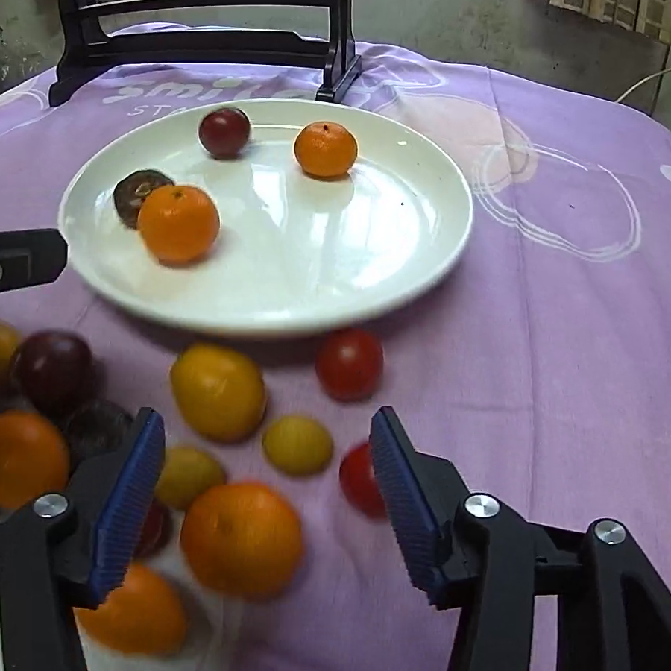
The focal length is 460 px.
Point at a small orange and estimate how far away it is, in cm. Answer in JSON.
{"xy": [177, 218], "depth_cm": 24.1}
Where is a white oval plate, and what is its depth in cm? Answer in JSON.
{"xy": [305, 255], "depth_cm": 26.6}
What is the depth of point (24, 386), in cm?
18.3
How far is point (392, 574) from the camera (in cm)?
14.8
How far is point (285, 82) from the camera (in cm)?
46.0
